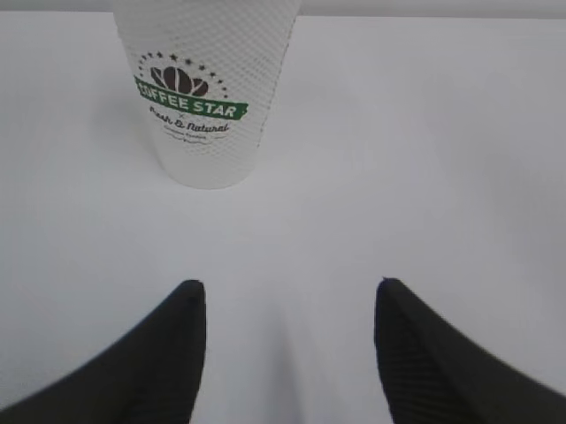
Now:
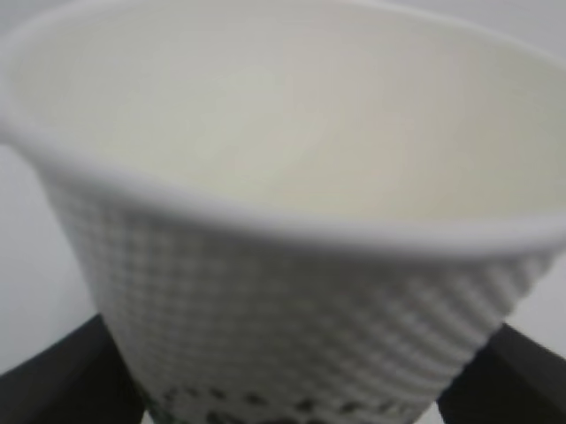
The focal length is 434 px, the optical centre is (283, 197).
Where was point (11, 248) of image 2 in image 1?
[58, 69]
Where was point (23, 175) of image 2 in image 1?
[54, 31]
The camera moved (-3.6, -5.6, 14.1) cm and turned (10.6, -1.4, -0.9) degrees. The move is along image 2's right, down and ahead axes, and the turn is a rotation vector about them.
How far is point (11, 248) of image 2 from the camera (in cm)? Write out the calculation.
In image 1: (58, 69)
Lens distortion: small
With the camera's turn undone = (58, 69) rotated by (-10.6, 1.4, 0.9) degrees = (80, 150)
Shift in y = 150 - 248 = -98 px
Pixels from centre = 150 - 197 = -47 px
Depth = (focal length * move down - pixels from centre * move ahead) / shift = (434 * (-5.6) - (-47) * 14.1) / (-98) = (-2430.4 - (-662.7)) / (-98) = -1767.7 / (-98) = 18.0 cm
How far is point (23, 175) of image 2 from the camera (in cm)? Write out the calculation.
In image 1: (54, 31)
Lens distortion: small
With the camera's turn undone = (54, 31) rotated by (-10.6, 1.4, 0.9) degrees = (80, 116)
Shift in y = 116 - 175 = -59 px
Pixels from centre = 116 - 197 = -81 px
Depth = (focal length * move down - pixels from centre * move ahead) / shift = (434 * (-5.6) - (-81) * 14.1) / (-59) = (-2430.4 - (-1142.1)) / (-59) = -1288.3 / (-59) = 21.8 cm
